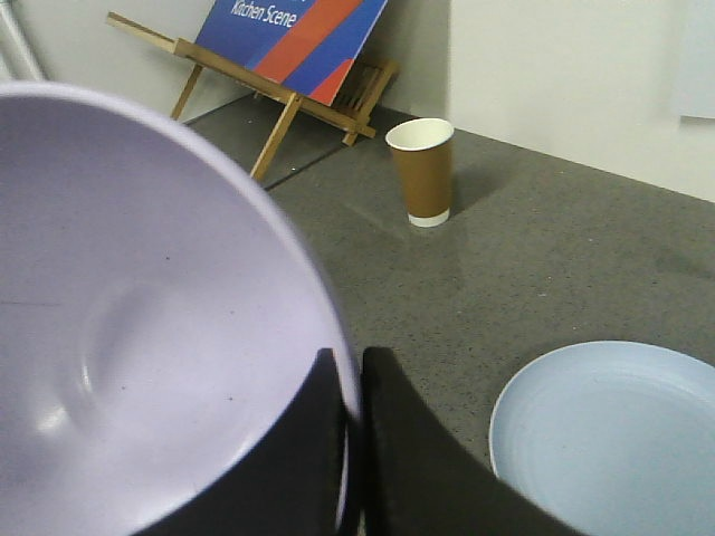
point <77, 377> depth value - 6 in.
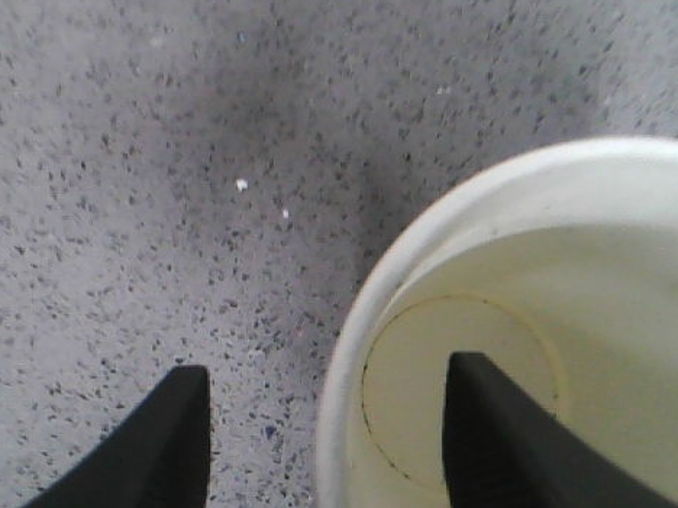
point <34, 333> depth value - 9 in.
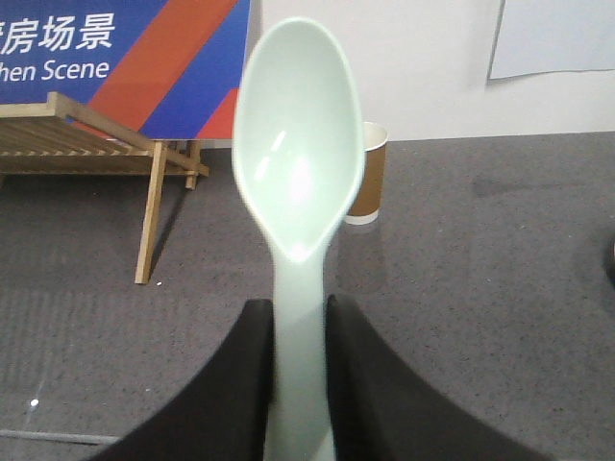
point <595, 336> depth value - 19 in.
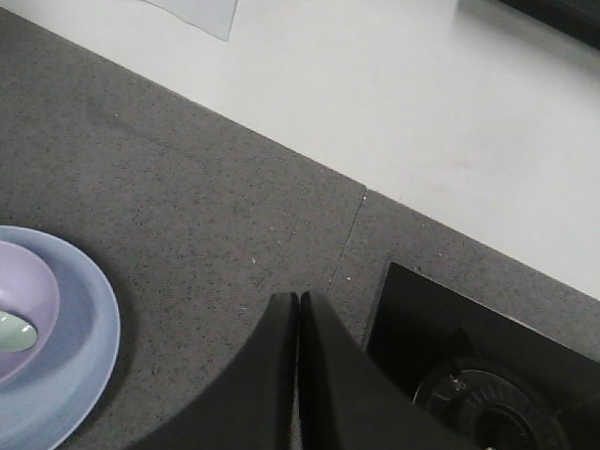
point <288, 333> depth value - 4 in.
